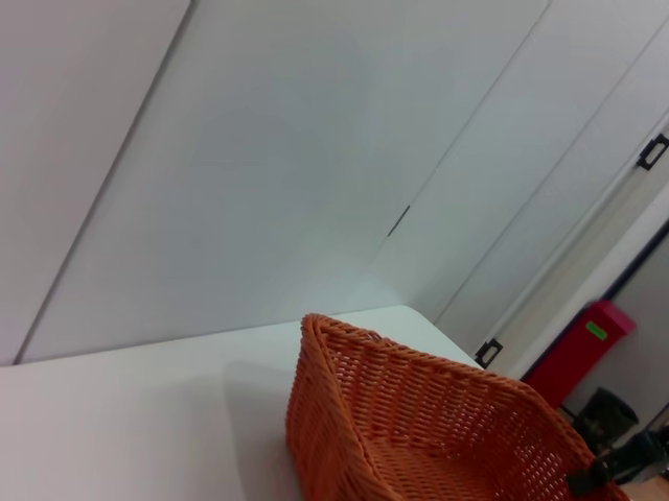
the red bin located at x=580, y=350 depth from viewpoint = 3.53 meters
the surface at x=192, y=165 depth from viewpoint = 0.43 meters
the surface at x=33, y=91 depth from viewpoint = 0.32 meters
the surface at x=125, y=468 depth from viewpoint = 0.42 meters
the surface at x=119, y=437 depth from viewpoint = 0.44 meters
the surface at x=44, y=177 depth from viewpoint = 0.36 meters
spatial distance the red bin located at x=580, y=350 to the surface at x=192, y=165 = 3.49 meters
